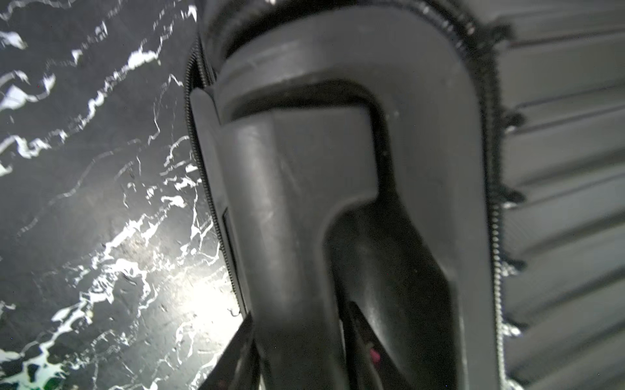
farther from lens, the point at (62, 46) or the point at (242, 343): point at (62, 46)
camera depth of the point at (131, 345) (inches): 8.7
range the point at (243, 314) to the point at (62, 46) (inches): 11.3
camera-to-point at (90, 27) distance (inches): 8.1
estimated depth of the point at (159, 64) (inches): 8.6
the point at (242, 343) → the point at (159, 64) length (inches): 10.0
